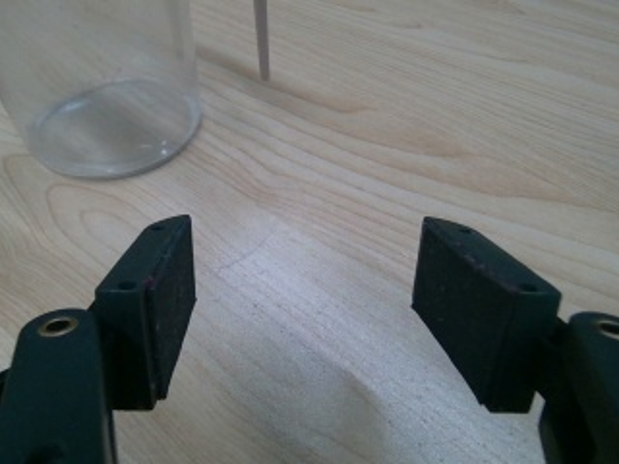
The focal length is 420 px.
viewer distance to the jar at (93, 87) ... 0.134 meters.
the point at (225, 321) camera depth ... 0.132 meters.
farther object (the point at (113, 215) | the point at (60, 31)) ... The point at (113, 215).
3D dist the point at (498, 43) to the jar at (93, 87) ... 0.230 meters.
